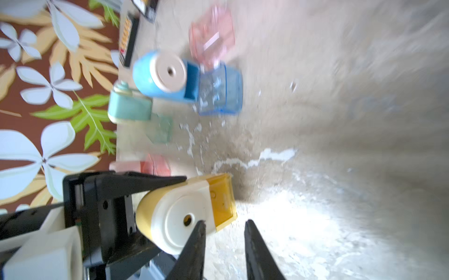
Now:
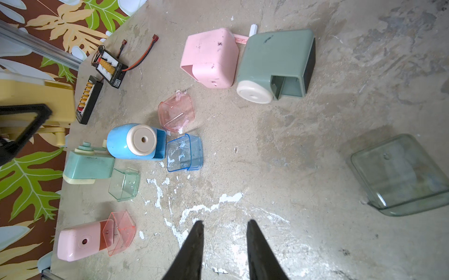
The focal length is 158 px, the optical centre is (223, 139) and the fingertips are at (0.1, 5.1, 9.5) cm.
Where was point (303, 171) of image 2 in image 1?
[434, 122]
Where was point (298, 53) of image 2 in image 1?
out of view
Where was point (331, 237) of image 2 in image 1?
out of view
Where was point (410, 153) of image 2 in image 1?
out of view
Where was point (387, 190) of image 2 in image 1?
out of view
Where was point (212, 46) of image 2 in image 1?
out of view
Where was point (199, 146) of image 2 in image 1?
[238, 84]
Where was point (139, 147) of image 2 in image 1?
[165, 81]
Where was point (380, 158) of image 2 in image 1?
out of view
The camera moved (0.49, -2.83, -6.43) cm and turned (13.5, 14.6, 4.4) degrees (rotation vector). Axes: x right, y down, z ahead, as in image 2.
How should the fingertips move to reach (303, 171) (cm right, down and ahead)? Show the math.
Match in image 1: (434, 122)
Lens distortion: small
Corrected for the turn = (434, 122) rotated by (-13.5, -14.6, -4.4) degrees = (348, 148)
Shift in x = 348 - 303 = 45 px
Pixels from centre = 348 - 223 = 125 px
Depth = (focal length * move right - pixels from centre * move ahead) / shift = (158 * 0.49 - 125 * (-6.43)) / 45 = (77.42 - (-803.75)) / 45 = 881.17 / 45 = 19.6 cm
Right of the camera ≈ 9.9 cm
Down from the camera ≈ 3.7 cm
Offset = (right, down, depth) - fingertips = (9.9, 3.7, 19.6) - (0.1, 5.1, 9.5) = (9.8, -1.4, 10.1) cm
Would closing now pinch that exact spot? no
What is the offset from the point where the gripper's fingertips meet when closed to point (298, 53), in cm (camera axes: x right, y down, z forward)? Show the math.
Match in image 1: out of view, so can't triangulate
Depth by eye ≈ 16.0 cm
Right of the camera ≈ 7.6 cm
Down from the camera ≈ -8.2 cm
Offset = (right, down, depth) - fingertips = (7.6, -8.2, 16.0) - (0.1, 5.1, 9.5) = (7.5, -13.3, 6.5) cm
Would closing now pinch that exact spot? no
